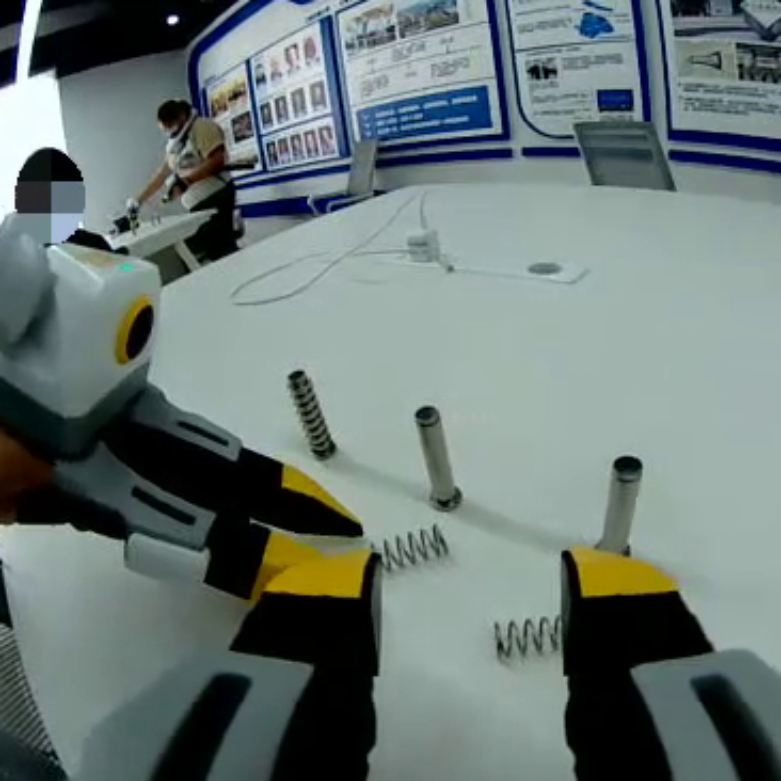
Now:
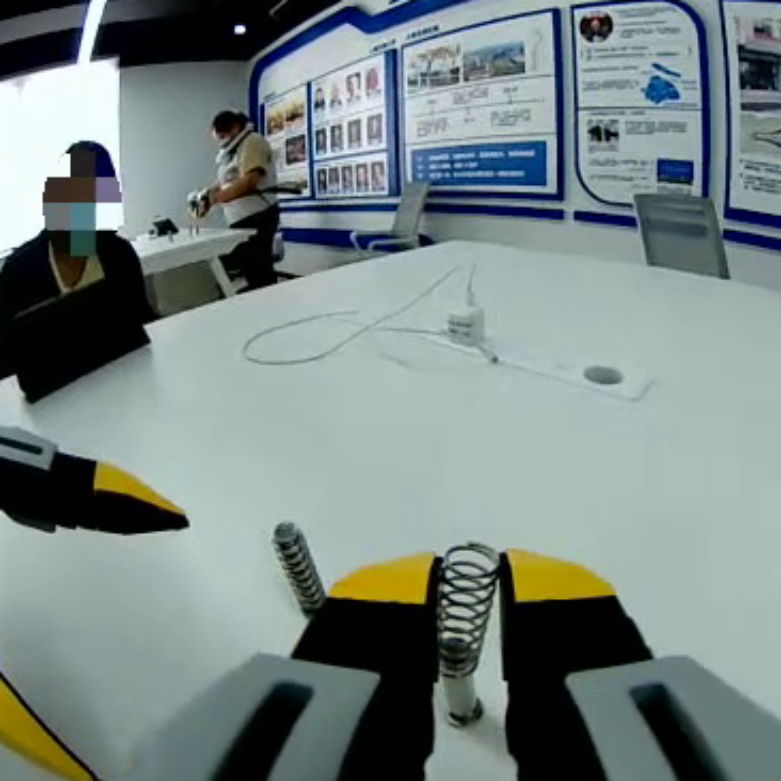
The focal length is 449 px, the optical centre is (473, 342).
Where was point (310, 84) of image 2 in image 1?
[249, 61]
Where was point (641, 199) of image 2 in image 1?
[581, 128]
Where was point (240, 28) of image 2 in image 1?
[172, 19]
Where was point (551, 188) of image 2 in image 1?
[497, 129]
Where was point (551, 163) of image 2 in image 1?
[494, 105]
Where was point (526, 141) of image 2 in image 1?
[467, 88]
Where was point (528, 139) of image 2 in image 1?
[469, 86]
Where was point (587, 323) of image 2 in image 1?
[532, 234]
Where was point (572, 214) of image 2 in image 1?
[520, 151]
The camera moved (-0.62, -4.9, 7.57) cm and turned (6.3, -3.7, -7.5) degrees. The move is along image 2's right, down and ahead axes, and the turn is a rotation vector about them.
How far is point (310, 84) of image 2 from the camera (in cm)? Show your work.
Same point in image 1: (249, 61)
Lens distortion: too large to triangulate
Depth by eye: about 321.1 cm
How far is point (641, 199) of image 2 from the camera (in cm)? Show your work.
Same point in image 1: (581, 128)
Lens distortion: too large to triangulate
Depth by eye: about 126.6 cm
